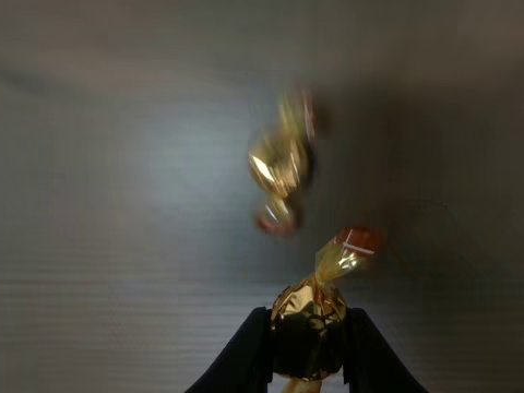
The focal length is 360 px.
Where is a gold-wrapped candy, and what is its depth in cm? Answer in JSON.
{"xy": [309, 310], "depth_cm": 8.5}
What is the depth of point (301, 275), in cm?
14.7
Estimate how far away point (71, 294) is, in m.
0.150
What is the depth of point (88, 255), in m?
0.148
